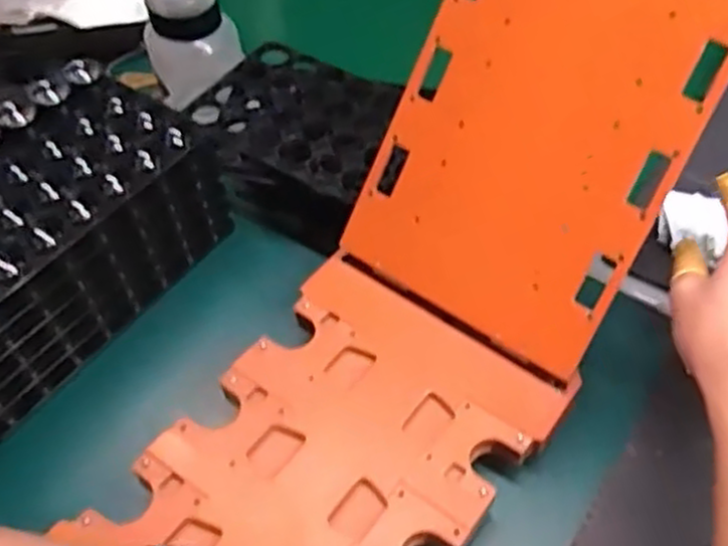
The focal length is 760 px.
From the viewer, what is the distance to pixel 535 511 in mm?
403

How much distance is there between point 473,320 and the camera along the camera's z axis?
1.403ft

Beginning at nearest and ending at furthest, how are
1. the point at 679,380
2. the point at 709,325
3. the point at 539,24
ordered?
1. the point at 709,325
2. the point at 539,24
3. the point at 679,380

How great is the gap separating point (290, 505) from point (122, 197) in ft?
0.629

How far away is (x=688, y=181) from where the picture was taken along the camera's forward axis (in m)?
0.528

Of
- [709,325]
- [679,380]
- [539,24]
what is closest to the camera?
[709,325]

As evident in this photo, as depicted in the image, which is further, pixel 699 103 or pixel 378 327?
pixel 378 327

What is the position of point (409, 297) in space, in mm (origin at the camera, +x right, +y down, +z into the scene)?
(30, 15, 450)

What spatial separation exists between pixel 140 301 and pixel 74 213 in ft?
0.277

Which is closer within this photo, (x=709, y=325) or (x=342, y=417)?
(x=709, y=325)

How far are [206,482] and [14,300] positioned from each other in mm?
132

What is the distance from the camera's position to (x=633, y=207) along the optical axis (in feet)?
1.233

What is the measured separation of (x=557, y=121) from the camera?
1.286ft

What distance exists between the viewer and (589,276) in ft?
1.277

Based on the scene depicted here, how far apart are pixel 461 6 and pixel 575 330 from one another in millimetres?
189

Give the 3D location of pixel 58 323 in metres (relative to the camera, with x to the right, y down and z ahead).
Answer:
(-0.163, 0.028, 0.451)

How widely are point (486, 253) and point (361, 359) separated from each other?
0.092 meters

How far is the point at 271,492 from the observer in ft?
1.287

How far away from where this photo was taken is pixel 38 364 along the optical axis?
453mm

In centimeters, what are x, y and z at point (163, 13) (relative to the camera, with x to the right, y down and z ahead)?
(-12.4, -16.6, 51.8)

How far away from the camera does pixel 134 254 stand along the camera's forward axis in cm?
47.9

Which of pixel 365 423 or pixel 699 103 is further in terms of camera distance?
pixel 365 423
